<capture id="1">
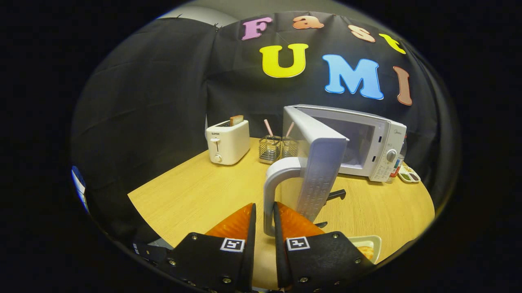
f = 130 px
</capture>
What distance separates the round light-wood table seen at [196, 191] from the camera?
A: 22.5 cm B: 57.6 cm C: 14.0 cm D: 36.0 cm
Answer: D: 36.0 cm
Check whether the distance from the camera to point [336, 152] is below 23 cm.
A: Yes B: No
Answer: A: Yes
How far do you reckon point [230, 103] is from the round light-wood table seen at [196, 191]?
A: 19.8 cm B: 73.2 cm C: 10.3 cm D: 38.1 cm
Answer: B: 73.2 cm
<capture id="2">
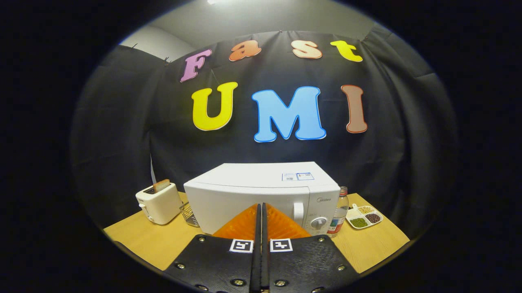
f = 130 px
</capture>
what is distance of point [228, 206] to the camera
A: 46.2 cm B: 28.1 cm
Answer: B: 28.1 cm
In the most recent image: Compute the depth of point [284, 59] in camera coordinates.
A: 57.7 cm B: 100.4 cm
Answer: A: 57.7 cm
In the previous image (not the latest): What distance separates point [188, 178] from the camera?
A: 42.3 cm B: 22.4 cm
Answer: A: 42.3 cm
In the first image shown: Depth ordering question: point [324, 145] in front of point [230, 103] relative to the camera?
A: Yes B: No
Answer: A: Yes
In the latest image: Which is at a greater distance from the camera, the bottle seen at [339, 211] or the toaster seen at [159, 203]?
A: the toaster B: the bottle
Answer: A: the toaster
